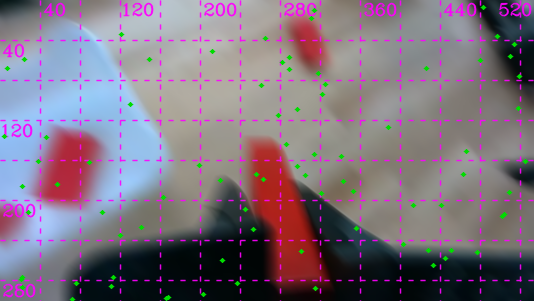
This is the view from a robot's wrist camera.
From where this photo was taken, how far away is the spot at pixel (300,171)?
~31.6 centimeters
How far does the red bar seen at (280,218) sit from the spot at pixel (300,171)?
~23.2 centimeters
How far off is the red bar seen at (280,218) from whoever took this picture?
~8.7 centimeters
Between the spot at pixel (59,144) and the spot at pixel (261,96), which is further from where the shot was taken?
the spot at pixel (261,96)
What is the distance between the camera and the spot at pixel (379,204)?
~34.0 centimeters
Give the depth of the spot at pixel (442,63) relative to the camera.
~42.3 centimeters
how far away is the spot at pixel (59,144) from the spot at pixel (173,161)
~9.6 centimeters
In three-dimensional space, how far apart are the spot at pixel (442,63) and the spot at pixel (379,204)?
~26.0 centimeters
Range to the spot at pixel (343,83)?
~35.9 centimeters
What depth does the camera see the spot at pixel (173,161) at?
~27.7 centimeters
